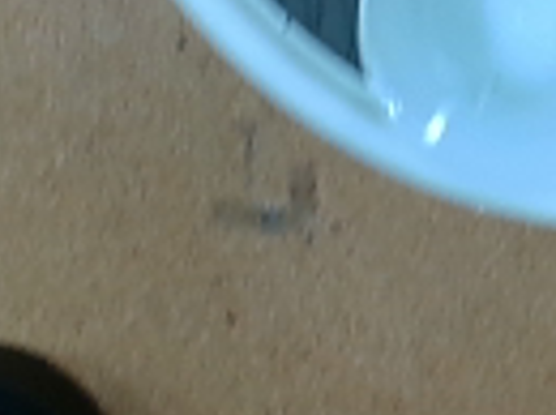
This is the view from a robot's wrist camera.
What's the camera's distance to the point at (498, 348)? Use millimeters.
Depth: 565 mm.
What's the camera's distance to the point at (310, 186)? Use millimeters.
Depth: 552 mm.
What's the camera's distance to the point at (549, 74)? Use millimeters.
Depth: 319 mm.
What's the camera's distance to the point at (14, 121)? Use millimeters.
Depth: 562 mm.
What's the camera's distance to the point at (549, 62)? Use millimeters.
Depth: 318 mm.
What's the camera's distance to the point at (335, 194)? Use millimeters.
Depth: 552 mm.
